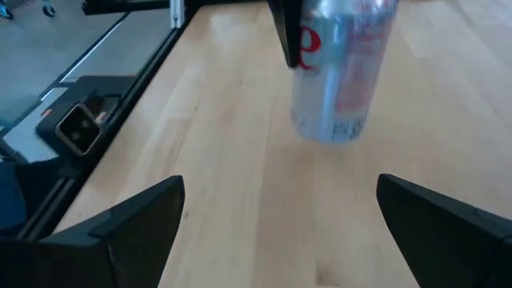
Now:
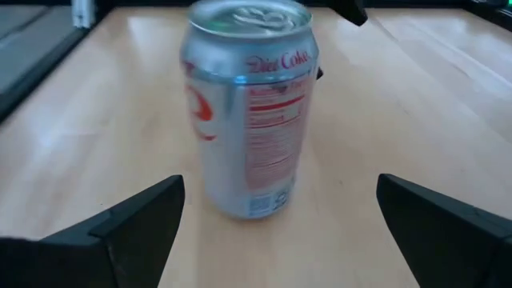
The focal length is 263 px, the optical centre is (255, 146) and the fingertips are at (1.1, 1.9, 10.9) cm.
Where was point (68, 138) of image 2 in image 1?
[172, 122]
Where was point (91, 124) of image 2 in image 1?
[187, 111]
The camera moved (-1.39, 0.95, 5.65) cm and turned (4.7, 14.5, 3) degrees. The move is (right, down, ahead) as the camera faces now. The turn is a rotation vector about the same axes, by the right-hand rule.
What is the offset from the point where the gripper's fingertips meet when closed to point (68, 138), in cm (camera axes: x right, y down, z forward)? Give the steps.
Match in image 1: (172, 122)
Lens distortion: small, but the shift is too small to rely on once the turn is undone
Depth: about 23.5 cm
Right of the camera: about -17.0 cm
Down from the camera: about -0.7 cm
From the fingertips = (right, down, depth) - fingertips = (-17.0, -0.7, 23.5) - (1.1, 1.9, 10.9) = (-18.1, -2.6, 12.6) cm
Between the fingers? no
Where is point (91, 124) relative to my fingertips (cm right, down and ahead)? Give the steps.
Match in image 1: (187, 111)
Lens distortion: small
Without the rotation = (187, 111) rotated by (-4.7, -14.5, -3) degrees = (109, 136)
Parallax in x = 109 - 91 = 18 px
Pixels from centre = 109 - 255 = -146 px
Depth = (focal length * move right - pixels from centre * move ahead) / parallax = (263 * (-1.39) - (-146) * 5.65) / 18 = (-365.57 - (-824.9)) / 18 = 459.33 / 18 = 25.5 cm
Right of the camera: about -16.1 cm
Down from the camera: about -2.1 cm
From the fingertips = (right, down, depth) - fingertips = (-16.1, -2.1, 25.5) - (1.1, 1.9, 10.9) = (-17.2, -4.0, 14.6) cm
Between the fingers? no
